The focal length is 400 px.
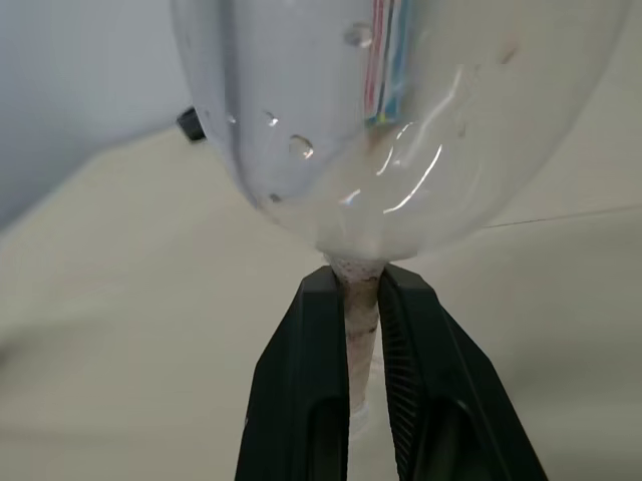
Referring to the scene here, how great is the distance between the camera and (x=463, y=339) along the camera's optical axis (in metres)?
0.069

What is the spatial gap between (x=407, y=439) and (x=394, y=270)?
0.034 m

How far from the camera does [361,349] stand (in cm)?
10.0

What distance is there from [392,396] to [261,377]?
0.083ft

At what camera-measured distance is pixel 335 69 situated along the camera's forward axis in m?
0.079

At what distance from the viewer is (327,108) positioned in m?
0.077

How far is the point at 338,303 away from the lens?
2.99 inches

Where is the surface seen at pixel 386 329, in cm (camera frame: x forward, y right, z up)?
(7.9, 1.4, -1.8)

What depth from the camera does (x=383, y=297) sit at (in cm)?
8.3

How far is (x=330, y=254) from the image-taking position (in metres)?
0.085

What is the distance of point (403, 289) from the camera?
0.078m

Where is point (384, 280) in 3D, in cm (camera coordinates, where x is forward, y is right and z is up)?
(8.4, 1.5, -0.8)

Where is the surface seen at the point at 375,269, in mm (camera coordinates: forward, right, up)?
(86, 13, -6)

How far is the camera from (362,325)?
0.310 ft
